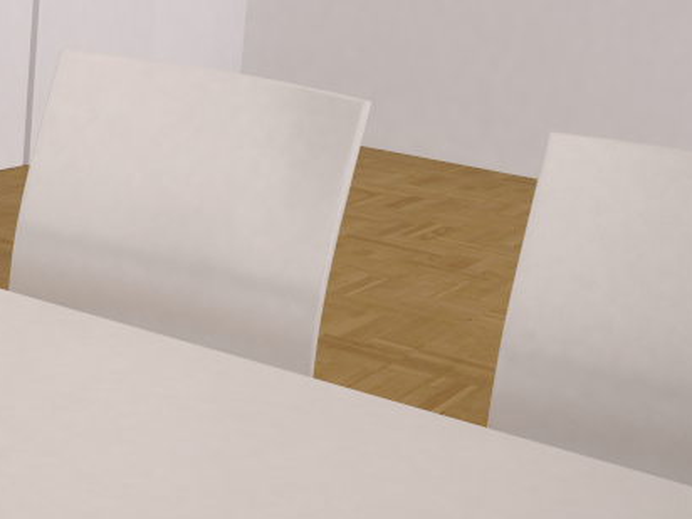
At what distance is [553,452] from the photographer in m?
1.33

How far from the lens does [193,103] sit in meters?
1.96

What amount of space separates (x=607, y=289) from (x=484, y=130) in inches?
190

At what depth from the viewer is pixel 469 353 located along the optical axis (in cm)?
396

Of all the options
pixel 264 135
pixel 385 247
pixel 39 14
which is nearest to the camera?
pixel 264 135

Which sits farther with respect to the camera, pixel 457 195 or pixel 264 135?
pixel 457 195

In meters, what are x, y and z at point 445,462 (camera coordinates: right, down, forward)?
(0.08, 0.17, 1.27)

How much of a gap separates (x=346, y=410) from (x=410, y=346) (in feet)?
8.55

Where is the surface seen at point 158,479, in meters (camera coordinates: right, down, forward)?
(-0.15, 0.17, 1.17)

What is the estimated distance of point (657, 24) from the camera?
6062 millimetres

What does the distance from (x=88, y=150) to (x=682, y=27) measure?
4.43 meters

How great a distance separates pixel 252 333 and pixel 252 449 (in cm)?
63

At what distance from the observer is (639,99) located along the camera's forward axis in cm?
615

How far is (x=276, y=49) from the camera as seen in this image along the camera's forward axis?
270 inches

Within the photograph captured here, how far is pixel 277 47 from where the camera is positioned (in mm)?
6857

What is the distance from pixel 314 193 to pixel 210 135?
0.19 metres

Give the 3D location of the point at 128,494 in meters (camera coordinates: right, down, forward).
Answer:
(-0.16, 0.18, 1.13)

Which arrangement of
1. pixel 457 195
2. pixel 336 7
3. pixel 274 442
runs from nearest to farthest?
pixel 274 442 < pixel 457 195 < pixel 336 7

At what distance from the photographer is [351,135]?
1822 millimetres

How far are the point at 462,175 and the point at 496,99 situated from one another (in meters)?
0.38

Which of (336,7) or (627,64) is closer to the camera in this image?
(627,64)

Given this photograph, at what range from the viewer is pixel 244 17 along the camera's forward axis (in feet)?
22.6

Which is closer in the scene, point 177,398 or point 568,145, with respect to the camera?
point 177,398
